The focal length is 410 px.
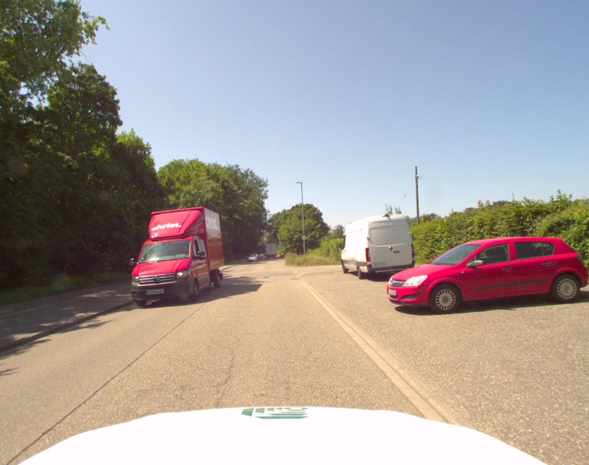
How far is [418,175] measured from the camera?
118ft

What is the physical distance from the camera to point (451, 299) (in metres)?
8.75

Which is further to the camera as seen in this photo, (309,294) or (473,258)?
(309,294)

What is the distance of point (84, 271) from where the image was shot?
2495 centimetres

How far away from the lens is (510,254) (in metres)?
9.01

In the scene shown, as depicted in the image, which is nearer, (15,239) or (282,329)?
(282,329)

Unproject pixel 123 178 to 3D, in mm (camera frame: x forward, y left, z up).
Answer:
(26033, 11152, 3463)

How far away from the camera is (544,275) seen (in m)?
8.93

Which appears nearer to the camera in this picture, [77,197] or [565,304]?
[565,304]

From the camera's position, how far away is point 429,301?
28.5ft

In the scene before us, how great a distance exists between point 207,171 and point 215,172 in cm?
191

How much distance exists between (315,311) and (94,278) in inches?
643

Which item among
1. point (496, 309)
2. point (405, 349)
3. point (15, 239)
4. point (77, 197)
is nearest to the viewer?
point (405, 349)

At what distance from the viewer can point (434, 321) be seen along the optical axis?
7.77 m

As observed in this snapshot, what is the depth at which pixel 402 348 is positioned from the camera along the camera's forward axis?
6.02 metres

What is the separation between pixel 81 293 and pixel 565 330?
57.3ft

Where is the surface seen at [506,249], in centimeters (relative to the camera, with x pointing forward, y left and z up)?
(907, -450, -37)

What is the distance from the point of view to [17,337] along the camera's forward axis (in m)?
8.01

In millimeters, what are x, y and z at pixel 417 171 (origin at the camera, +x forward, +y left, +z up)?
(37305, -10747, 5291)

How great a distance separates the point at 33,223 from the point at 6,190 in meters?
1.80

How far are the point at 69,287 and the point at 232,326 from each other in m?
13.9

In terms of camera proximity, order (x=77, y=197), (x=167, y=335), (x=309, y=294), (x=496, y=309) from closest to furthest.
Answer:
(x=167, y=335) → (x=496, y=309) → (x=309, y=294) → (x=77, y=197)

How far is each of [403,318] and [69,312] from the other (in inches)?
370
